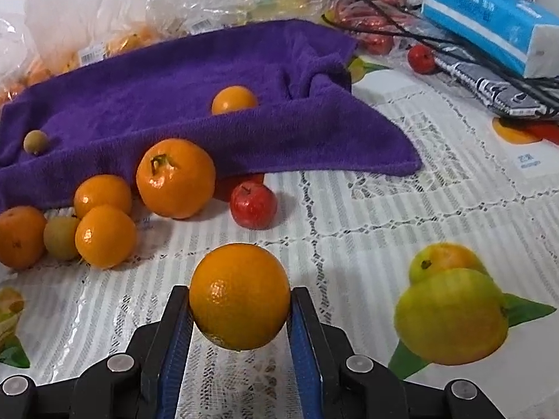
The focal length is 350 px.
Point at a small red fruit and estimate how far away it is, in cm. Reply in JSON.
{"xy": [254, 203], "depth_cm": 17.5}
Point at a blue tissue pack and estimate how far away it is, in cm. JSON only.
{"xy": [502, 22], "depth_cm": 21.2}
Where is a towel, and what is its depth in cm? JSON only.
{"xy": [101, 113], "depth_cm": 32.7}
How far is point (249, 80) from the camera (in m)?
0.31
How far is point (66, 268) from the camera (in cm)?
18.8
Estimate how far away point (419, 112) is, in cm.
22.6
